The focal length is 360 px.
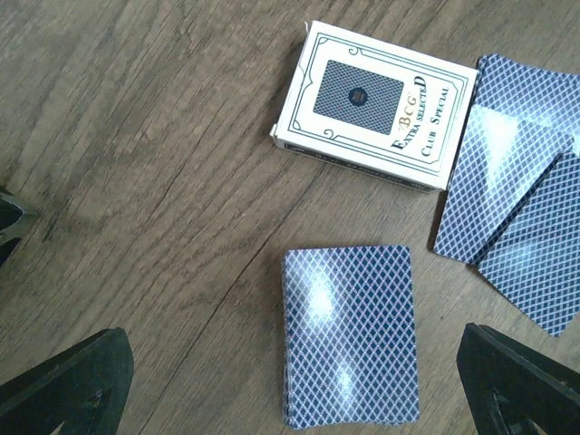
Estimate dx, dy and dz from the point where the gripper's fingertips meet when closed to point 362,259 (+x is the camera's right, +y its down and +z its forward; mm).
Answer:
(33, -15, 80)

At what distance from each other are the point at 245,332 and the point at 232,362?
1.7cm

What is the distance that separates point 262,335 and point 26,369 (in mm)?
124

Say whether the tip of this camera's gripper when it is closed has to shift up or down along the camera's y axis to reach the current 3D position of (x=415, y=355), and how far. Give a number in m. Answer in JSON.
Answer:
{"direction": "down", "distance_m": 0.031}

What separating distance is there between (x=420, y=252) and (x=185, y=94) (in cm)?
15.5

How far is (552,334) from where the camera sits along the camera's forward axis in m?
0.191

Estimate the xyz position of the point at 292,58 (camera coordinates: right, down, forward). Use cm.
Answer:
(-0.1, -9.0, 19.7)

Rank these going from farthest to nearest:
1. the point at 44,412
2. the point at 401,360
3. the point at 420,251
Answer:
the point at 420,251 > the point at 401,360 > the point at 44,412

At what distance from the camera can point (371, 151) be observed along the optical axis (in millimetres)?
175

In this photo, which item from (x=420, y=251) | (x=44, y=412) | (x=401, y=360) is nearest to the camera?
(x=44, y=412)

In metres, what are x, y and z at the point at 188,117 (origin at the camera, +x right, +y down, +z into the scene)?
(-0.058, -0.057, 0.194)

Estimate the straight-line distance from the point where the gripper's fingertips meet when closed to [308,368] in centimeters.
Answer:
8.3

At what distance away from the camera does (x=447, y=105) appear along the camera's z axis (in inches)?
7.00

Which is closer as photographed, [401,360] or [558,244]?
[401,360]

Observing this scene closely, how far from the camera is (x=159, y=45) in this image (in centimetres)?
19.6

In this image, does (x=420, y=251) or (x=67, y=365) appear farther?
(x=420, y=251)

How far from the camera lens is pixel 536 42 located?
0.659ft

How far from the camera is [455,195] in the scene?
190mm

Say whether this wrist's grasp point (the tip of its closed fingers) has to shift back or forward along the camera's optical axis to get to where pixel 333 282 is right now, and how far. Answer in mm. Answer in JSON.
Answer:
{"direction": "forward", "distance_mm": 79}

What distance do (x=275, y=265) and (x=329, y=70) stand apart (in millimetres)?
104

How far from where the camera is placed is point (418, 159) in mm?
175

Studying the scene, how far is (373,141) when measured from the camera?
175mm

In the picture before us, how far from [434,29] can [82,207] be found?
21.9 centimetres

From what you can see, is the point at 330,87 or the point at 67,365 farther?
the point at 330,87

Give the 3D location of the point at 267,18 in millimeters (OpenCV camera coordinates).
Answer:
(-15, -114, 198)

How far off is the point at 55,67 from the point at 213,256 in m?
0.137

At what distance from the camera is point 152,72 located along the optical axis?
0.639 ft
